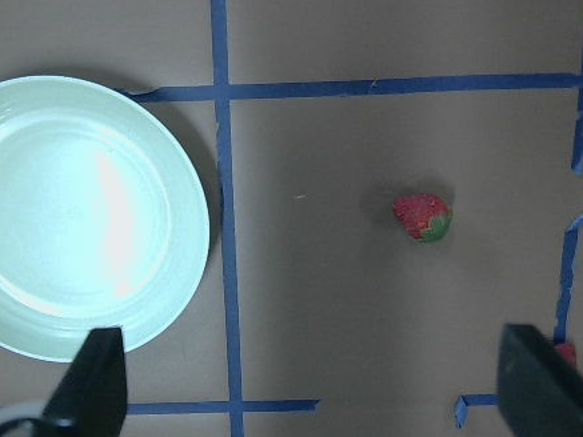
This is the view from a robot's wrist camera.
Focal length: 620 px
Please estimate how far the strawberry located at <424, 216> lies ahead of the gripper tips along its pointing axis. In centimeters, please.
24
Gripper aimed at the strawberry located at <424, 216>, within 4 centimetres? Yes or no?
No.
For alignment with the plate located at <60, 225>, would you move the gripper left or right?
left
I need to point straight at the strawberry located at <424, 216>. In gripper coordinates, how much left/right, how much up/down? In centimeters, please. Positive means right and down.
[9, 3]
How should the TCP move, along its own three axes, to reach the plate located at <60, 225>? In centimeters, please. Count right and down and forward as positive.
[-16, 4, 26]
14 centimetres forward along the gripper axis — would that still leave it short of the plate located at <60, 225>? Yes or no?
Yes.
